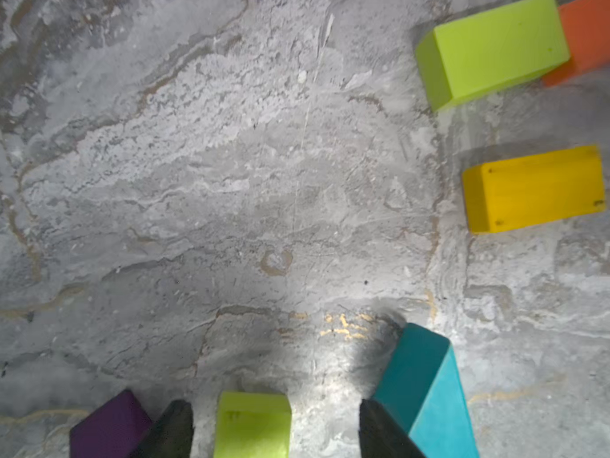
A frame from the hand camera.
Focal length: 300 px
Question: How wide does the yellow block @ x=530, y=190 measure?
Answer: About 0.028 meters

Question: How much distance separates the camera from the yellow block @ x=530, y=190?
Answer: About 0.130 meters

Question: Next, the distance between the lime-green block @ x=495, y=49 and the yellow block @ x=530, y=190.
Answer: About 0.059 meters

